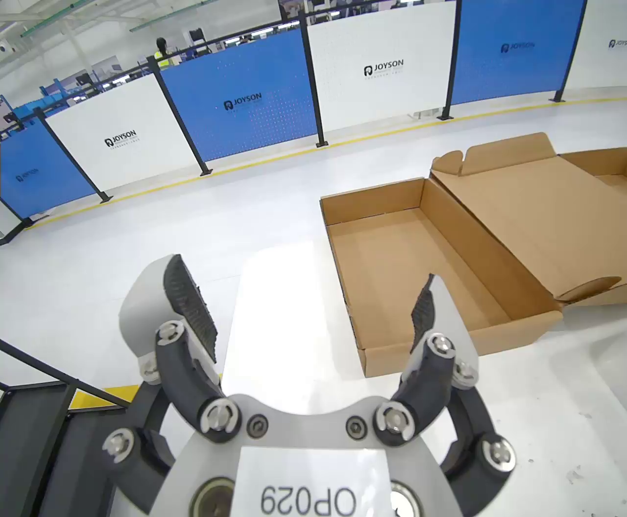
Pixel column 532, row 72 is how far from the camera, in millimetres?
2326mm

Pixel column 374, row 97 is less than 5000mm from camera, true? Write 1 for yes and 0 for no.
1

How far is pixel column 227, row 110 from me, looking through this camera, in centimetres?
250.2cm

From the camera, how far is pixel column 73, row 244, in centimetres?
212.5cm

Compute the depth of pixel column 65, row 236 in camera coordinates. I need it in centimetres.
228.4cm

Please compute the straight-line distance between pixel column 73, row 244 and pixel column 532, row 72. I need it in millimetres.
5156mm

